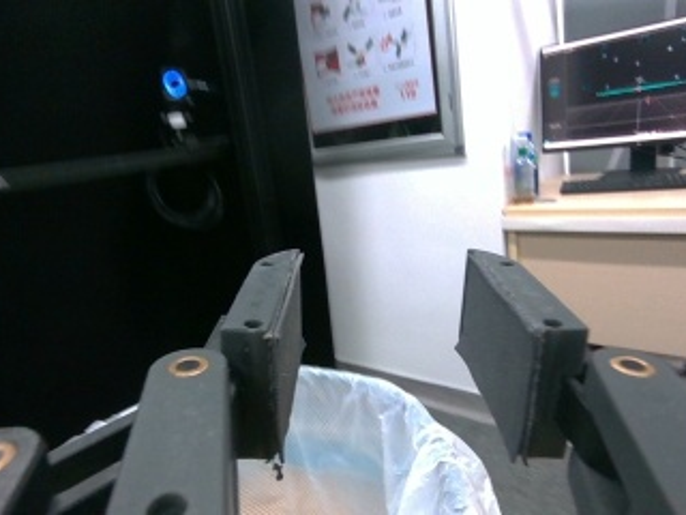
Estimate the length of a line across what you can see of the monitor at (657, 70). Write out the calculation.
True size ≈ 34.8 cm
Opposite edges: (648, 27), (673, 142)
Size in the image = √((673 - 648)² + (142 - 27)²) = 118 px
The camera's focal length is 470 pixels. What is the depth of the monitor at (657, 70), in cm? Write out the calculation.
Distance = focal length × true size / size in the image = 470 × 34.8 / 118 = 138.6 cm
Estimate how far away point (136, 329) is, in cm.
135.5
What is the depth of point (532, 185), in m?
1.395
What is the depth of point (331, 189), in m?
1.730
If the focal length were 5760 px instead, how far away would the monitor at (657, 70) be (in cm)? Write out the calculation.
Distance = focal length × true size / size in the image = 5760 × 34.8 / 118 = 1698.7 cm
